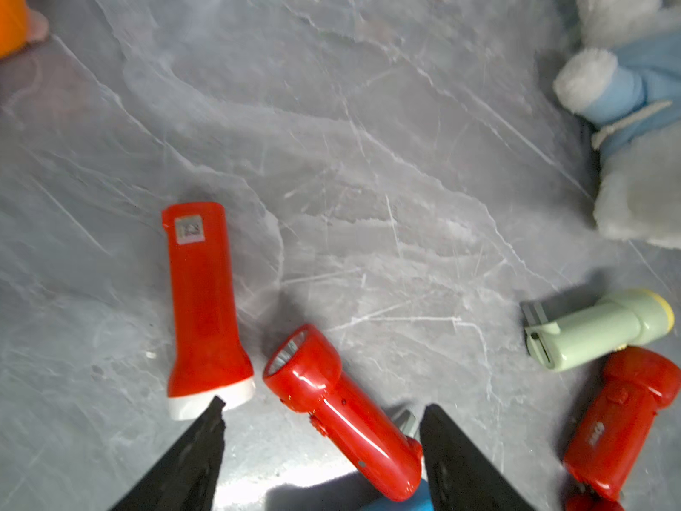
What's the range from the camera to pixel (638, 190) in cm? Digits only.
27
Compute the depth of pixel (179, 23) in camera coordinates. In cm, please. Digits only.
21
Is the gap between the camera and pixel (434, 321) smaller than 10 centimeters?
No.
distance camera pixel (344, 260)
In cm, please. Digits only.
23
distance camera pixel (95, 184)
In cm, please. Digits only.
18
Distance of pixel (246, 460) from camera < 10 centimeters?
No.
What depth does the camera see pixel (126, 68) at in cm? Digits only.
20
